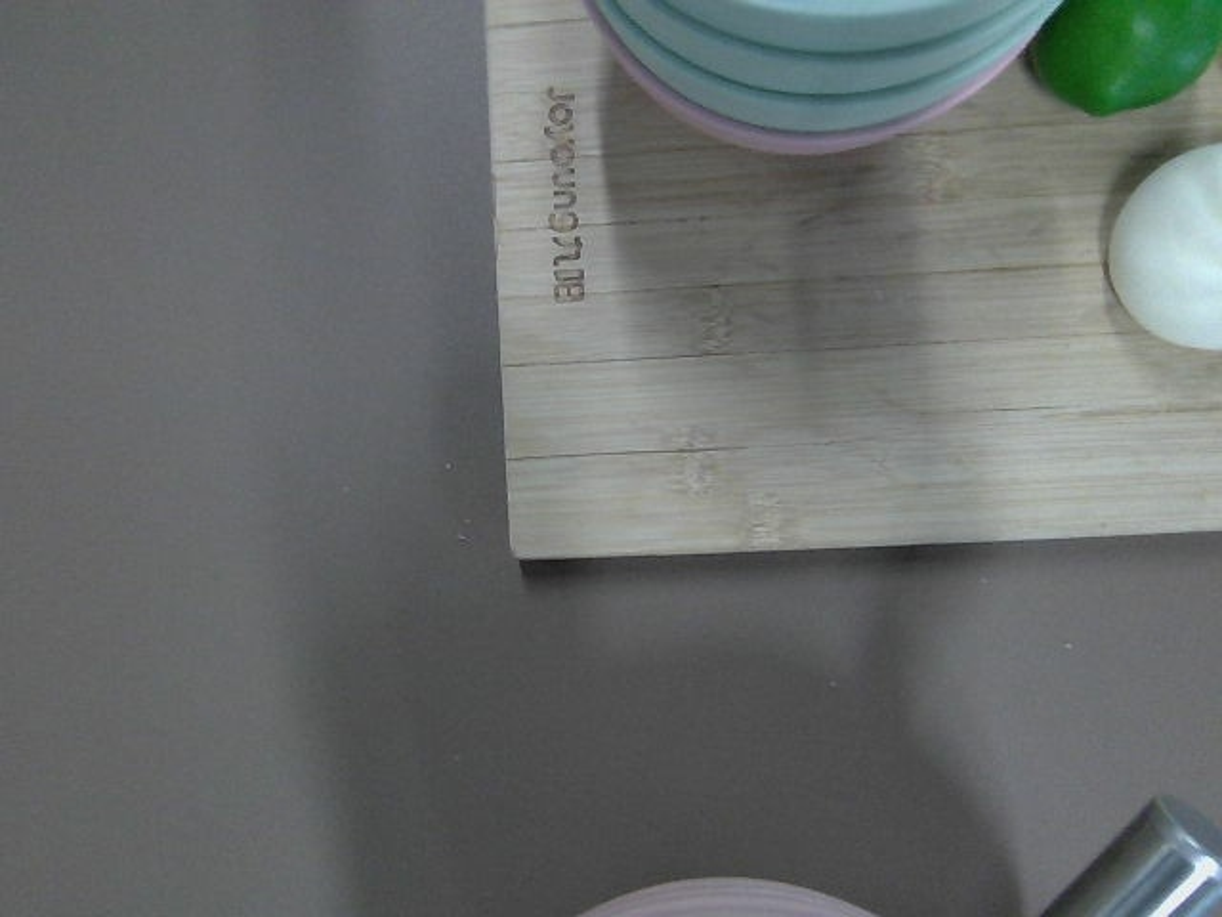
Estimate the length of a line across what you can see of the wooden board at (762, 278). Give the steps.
Actual size ≈ 19.5 cm
Endpoints: (499, 278), (1104, 278)
Size in pixels = 1104 - 499 = 605 px
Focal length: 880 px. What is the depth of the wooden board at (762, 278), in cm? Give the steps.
Depth = focal length × actual size / size in pixels = 880 × 19.5 / 605 = 28.4 cm
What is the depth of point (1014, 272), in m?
0.282
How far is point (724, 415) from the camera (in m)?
0.288
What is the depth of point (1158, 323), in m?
0.265
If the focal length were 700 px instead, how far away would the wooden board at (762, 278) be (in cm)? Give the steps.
Depth = focal length × actual size / size in pixels = 700 × 19.5 / 605 = 22.6 cm
